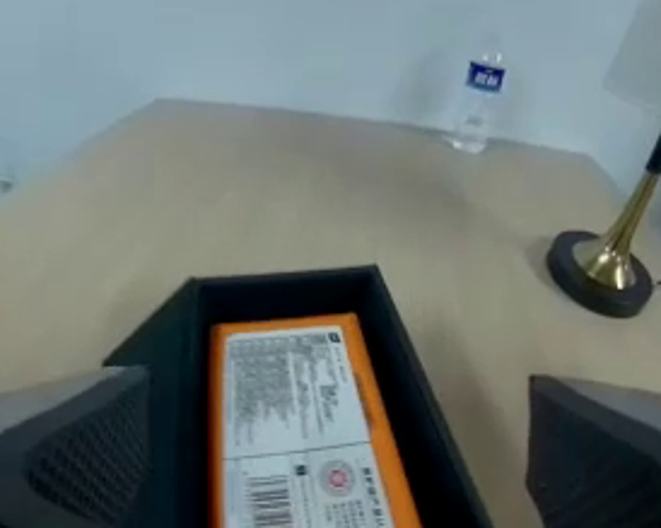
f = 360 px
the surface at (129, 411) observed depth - 8.0 centimeters
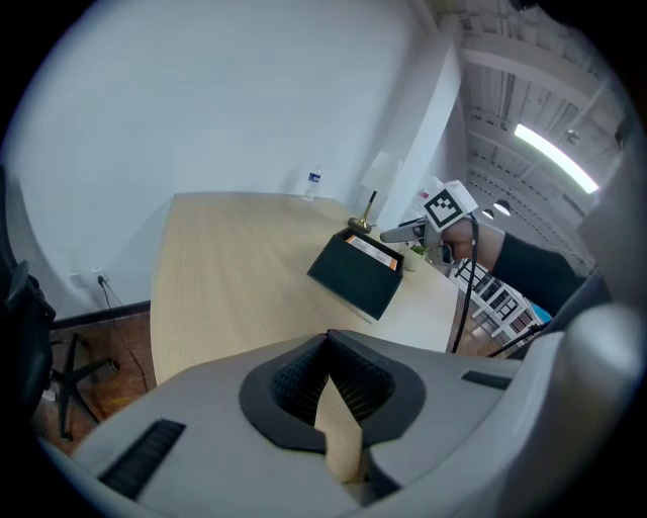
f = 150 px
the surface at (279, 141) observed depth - 57.6 centimeters
